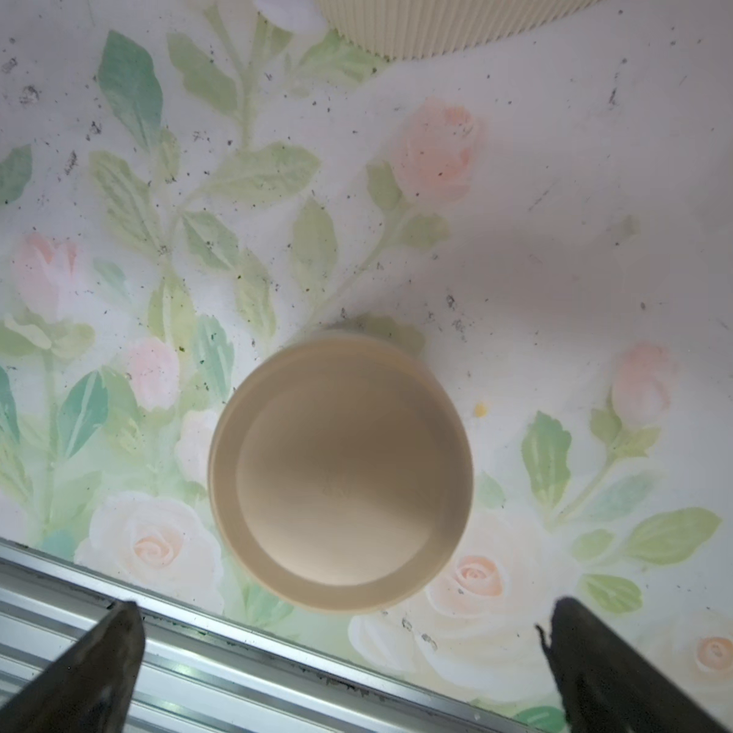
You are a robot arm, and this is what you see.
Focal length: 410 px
Give the up/down error between the gripper's forward axis and the tan lid, measured in the wrist camera view. Use a full sentence.

For the arm to point straight at the tan lid, its up/down shift in the gripper's own frame is 0.5 centimeters up.

How much farther forward along the tool axis is the tan lid than the fingertips? Use a full sentence.

Measured along the approach axis, the fingertips are short of the tan lid by 4.2 centimeters.

Tell me the sideways distance I'd have to cover to line up with the tan lid. Use a full sentence.

I need to move sideways to line up with the tan lid, and the move is 0.2 centimeters to the left.

